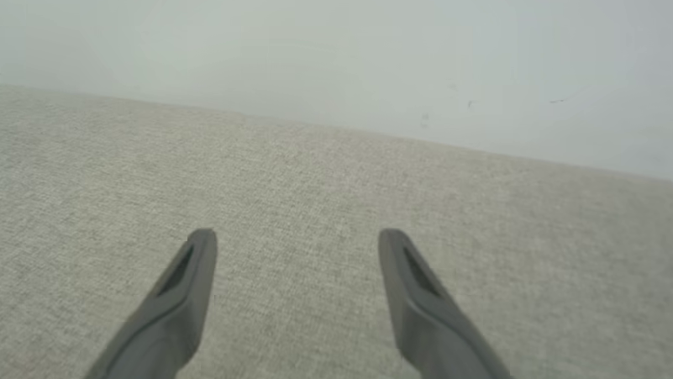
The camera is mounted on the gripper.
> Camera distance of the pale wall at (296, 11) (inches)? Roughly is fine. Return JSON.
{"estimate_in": 15}
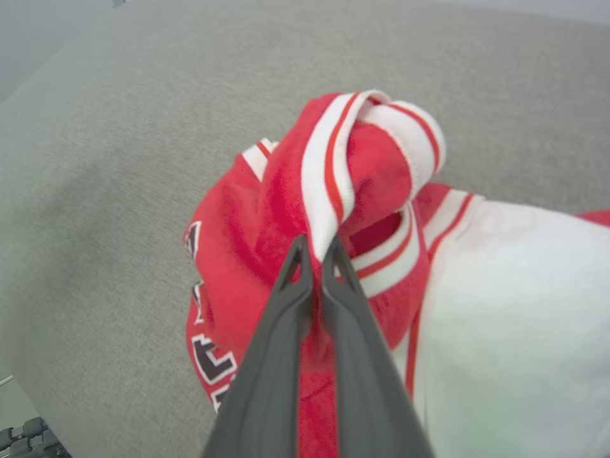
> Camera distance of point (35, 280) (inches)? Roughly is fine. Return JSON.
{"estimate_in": 10}
